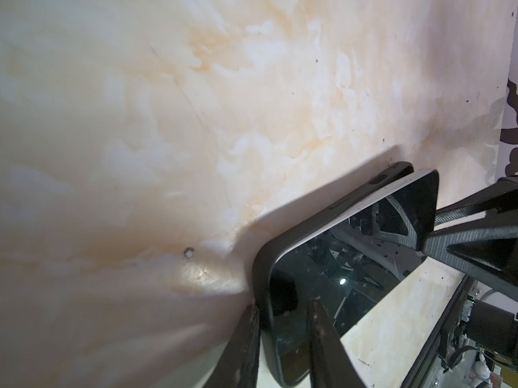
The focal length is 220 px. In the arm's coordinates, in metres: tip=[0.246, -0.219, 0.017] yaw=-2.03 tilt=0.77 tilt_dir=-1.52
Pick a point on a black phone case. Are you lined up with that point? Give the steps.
Black phone case: pixel (262, 263)
Spot straight below the gripper: (280, 318)
Offset right in the image ~ -0.007 m
Offset up in the image ~ 0.025 m
Image right, in the arm's axes = (cos(yaw), sin(yaw)) = (cos(-2.03), sin(-2.03)) = (-0.443, -0.896)
Image up, in the arm's axes = (-sin(yaw), cos(yaw)) = (0.896, -0.443)
Move = offset right * image right + offset up * image up = -0.007 * (-0.443, -0.896) + 0.025 * (0.896, -0.443) = (0.026, -0.005) m
Goal = tip + move = (0.246, -0.219) + (0.026, -0.005) = (0.272, -0.224) m
Distance to move = sqrt(0.026**2 + (-0.005)**2) = 0.026 m
Lined up (within 0.02 m)? 0.026 >= 0.02, so no
